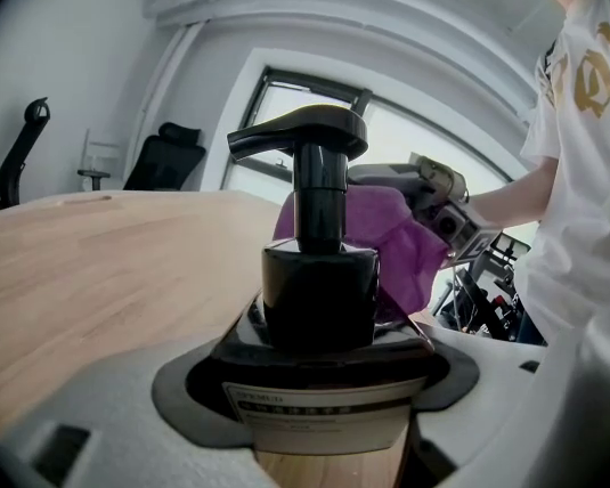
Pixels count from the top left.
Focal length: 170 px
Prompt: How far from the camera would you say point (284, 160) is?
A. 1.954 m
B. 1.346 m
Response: B.

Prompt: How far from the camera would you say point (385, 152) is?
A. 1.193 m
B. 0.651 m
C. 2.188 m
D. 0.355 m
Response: A.

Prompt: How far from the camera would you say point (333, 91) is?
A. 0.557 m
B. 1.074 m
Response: B.

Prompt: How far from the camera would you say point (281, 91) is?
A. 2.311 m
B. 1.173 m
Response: B.

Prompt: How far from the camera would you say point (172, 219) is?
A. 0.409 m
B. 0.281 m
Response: B.

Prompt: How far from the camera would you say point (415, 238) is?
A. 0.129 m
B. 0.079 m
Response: A.

